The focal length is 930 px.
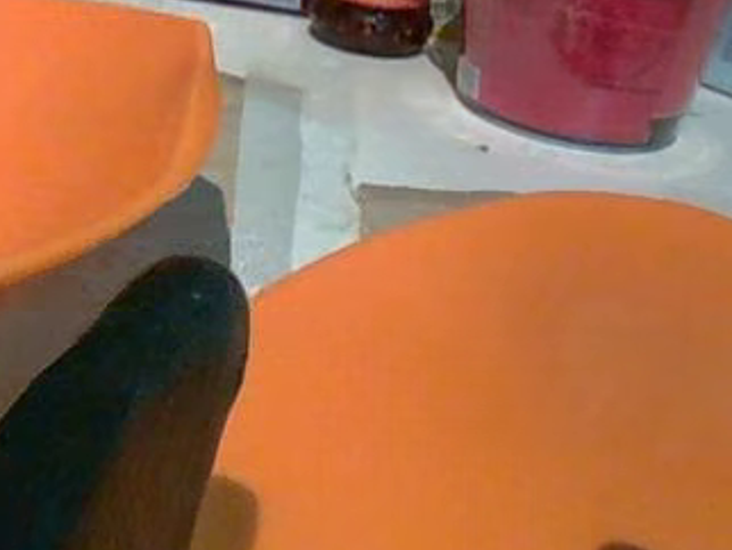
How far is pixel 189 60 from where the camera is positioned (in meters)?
0.218

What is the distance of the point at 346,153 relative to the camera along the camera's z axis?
0.339 m

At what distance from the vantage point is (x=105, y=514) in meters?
0.067

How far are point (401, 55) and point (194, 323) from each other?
14.99 inches

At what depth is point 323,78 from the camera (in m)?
0.411

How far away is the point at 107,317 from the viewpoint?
0.088 meters

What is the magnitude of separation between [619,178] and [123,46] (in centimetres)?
20.2

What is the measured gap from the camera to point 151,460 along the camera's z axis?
2.96 inches

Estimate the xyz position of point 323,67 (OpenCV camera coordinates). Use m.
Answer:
(-0.018, -0.096, 0.425)

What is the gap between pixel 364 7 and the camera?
43.8 centimetres

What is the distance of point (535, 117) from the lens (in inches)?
14.80

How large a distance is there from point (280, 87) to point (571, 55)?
0.123 metres

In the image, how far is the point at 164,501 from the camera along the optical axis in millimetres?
79

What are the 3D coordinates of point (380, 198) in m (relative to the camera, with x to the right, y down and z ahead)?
(0.006, -0.025, 0.305)

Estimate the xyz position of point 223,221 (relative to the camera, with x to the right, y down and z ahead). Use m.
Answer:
(-0.041, -0.016, 0.276)
